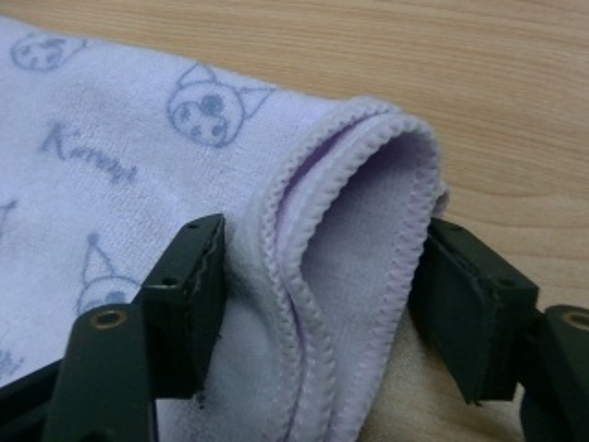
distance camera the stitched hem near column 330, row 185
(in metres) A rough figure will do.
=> 0.07 m.
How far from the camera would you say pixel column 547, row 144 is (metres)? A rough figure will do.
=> 0.12 m.
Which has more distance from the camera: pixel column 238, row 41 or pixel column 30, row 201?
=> Pixel column 238, row 41.
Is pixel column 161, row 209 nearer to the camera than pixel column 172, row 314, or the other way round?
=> Pixel column 172, row 314.
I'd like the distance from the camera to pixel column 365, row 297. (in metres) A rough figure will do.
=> 0.09 m.
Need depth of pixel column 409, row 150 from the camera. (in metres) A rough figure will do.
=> 0.08 m.
